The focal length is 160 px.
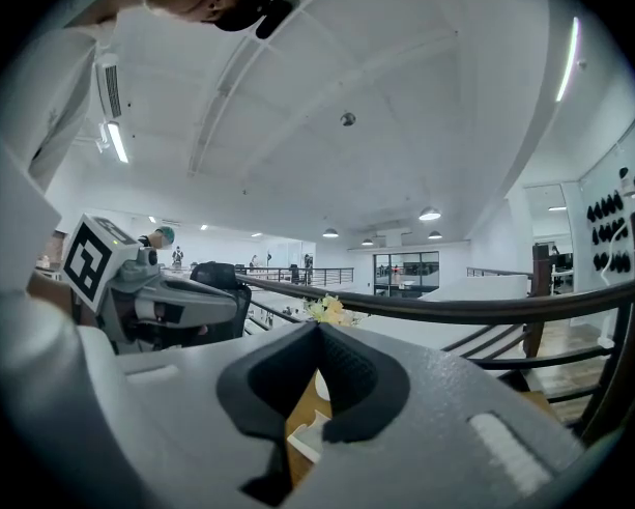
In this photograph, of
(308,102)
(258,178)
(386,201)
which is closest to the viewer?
(308,102)

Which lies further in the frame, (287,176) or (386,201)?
(386,201)

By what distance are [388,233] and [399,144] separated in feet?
11.661

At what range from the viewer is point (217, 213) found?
4049 millimetres

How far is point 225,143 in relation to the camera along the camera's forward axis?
2.499 metres

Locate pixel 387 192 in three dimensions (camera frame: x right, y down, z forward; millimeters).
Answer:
(1949, -1706, 3897)

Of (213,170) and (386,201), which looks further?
(386,201)

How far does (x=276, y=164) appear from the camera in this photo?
3232 mm

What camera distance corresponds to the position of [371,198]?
4278 millimetres

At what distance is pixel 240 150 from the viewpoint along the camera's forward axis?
9.084ft

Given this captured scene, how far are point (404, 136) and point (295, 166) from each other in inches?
93.92

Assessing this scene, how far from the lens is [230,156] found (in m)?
2.871

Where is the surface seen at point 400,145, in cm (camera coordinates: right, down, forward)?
(161.5, -209.9, 242.1)

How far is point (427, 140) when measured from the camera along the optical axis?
84.52 inches

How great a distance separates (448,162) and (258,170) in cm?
442.8

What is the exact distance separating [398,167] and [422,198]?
1.550 m

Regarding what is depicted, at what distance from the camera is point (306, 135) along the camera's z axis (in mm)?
2451

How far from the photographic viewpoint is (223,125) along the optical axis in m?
2.069

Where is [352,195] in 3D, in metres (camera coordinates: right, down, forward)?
(1.014, -1.694, 4.236)

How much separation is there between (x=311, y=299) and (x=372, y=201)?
171.35 inches

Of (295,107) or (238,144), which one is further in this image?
(238,144)

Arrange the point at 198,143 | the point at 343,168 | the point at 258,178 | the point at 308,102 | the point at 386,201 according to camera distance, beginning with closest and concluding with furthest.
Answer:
the point at 308,102 < the point at 198,143 < the point at 343,168 < the point at 258,178 < the point at 386,201

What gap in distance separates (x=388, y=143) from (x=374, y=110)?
781 mm
